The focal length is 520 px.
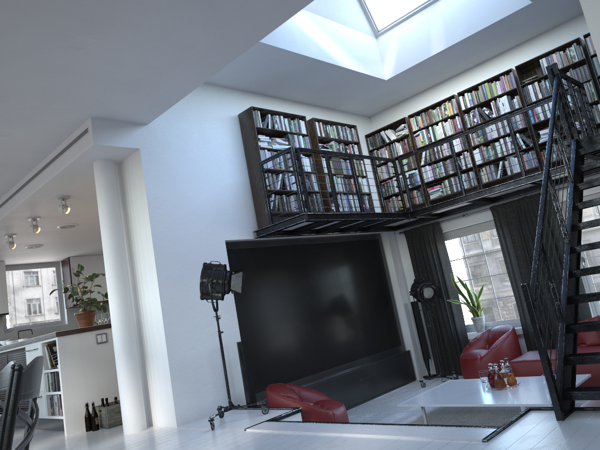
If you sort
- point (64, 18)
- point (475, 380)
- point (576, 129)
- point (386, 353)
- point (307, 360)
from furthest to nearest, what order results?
point (386, 353) → point (307, 360) → point (475, 380) → point (576, 129) → point (64, 18)

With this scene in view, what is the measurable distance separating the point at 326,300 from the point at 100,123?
3860mm

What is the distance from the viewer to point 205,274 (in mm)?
5205

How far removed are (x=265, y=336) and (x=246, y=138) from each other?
101 inches

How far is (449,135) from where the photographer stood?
26.0 feet

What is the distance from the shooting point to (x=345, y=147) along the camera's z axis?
26.8 ft

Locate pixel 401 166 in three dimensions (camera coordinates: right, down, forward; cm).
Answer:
(152, -57, 775)

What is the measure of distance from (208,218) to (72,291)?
7.68ft

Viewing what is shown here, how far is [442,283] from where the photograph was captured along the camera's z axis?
816 cm

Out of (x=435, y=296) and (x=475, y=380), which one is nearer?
(x=475, y=380)

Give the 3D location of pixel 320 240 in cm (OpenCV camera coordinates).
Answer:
(31, 54, 771)

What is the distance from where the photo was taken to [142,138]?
19.4 ft

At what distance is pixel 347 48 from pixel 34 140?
420 cm

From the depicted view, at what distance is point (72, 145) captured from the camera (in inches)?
230

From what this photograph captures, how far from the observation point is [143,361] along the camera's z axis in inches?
227

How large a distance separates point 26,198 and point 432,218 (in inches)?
234

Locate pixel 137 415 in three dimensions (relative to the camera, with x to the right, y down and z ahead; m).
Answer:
(-1.70, 2.21, 5.44)

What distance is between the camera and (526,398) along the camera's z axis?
4910 millimetres

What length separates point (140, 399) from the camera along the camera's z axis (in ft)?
18.1

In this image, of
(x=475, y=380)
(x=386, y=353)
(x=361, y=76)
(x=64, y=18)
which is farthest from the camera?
(x=386, y=353)

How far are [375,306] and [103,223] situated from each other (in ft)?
14.4

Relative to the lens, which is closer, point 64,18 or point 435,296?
point 64,18
